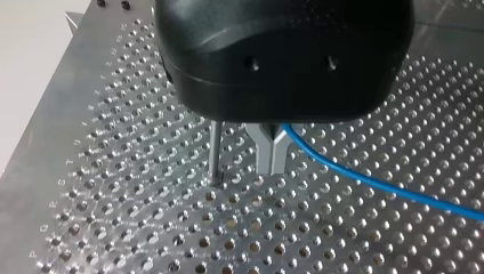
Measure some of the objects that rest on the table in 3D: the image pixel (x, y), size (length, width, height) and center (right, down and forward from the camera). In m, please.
thin metal rod: [216, 126]; [0.009, 0.007, 0.080]; [-0.022, 0.015, 0.271] m

